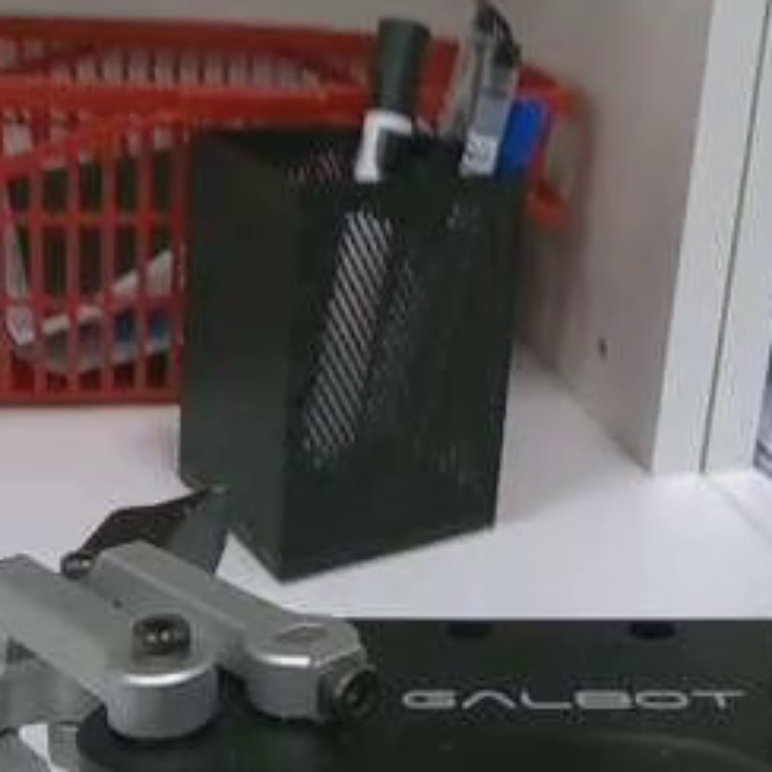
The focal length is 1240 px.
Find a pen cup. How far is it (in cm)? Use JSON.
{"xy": [346, 336], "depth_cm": 31.9}
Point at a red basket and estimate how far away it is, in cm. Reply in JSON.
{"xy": [30, 137], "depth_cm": 37.9}
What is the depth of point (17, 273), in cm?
39.9
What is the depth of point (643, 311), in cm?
41.5
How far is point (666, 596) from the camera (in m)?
0.34
